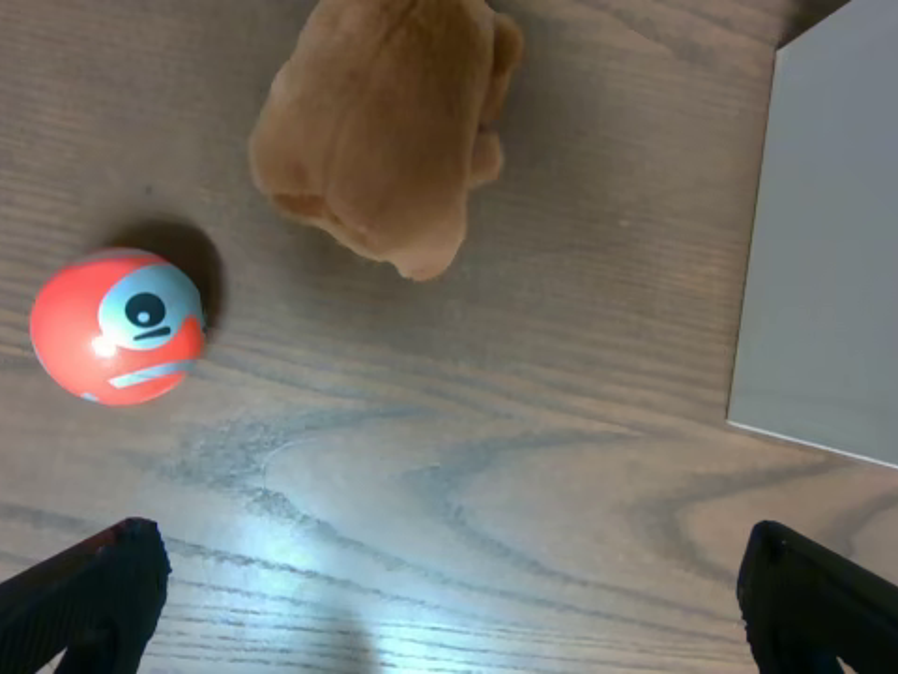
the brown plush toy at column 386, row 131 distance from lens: 20.0 cm
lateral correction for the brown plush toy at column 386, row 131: left: 2.0 cm
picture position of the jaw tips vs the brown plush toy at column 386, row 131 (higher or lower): lower
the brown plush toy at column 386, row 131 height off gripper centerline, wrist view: up: 4.5 cm
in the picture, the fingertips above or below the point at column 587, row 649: above
